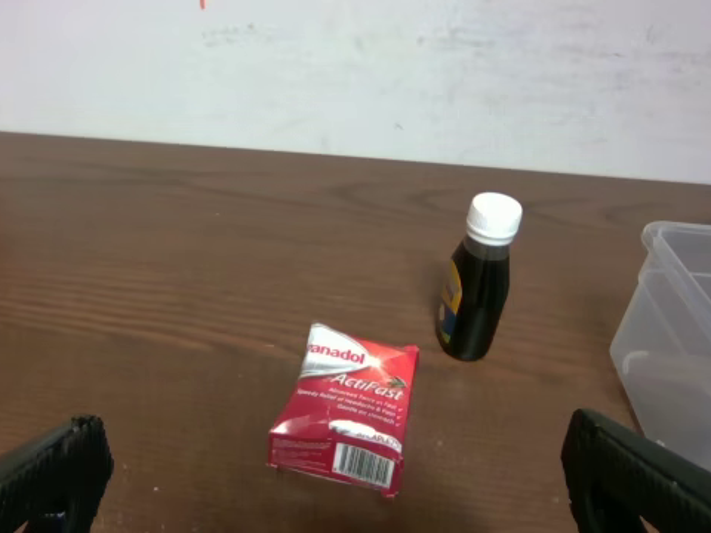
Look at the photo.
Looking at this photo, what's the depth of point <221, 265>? 403 mm
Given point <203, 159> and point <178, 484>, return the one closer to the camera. point <178, 484>
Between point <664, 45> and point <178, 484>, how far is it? 589 mm
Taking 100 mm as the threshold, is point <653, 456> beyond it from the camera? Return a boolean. false
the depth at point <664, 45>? 504 mm
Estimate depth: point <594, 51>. 509 mm
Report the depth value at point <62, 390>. 288 mm
